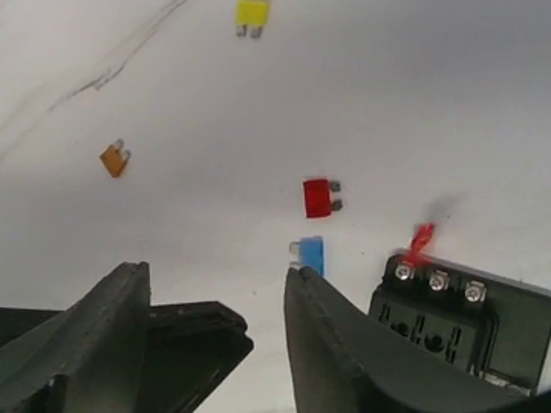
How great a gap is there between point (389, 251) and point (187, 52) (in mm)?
162

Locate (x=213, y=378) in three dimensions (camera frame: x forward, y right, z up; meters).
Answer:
(0.158, -0.017, -0.046)

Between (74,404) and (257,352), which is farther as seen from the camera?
(257,352)

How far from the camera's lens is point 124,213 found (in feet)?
1.236

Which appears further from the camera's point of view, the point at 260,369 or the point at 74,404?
the point at 260,369

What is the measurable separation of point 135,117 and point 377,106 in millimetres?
159

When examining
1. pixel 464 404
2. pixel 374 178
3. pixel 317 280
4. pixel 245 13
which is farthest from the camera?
pixel 245 13

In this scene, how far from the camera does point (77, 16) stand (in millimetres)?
395

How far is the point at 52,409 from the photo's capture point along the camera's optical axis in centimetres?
6.9

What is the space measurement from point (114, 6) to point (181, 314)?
281 millimetres

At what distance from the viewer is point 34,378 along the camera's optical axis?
0.075 meters

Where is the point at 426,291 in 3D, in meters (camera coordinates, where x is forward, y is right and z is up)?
(0.265, 0.064, -0.037)

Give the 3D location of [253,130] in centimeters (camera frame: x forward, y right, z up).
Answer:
(32.0, -1.2, 4.0)

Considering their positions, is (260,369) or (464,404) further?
(260,369)

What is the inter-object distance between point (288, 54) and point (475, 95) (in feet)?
0.314

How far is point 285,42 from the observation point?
307mm

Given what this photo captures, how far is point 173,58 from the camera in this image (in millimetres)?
349

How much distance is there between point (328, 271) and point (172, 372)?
15.5cm

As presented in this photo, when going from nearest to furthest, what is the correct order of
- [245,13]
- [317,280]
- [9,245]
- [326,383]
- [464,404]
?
[464,404], [326,383], [317,280], [245,13], [9,245]

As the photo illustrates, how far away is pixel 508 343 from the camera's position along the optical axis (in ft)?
0.821

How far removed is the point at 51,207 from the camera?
420mm

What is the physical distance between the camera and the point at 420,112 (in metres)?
0.272

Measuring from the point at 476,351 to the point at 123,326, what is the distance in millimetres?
173
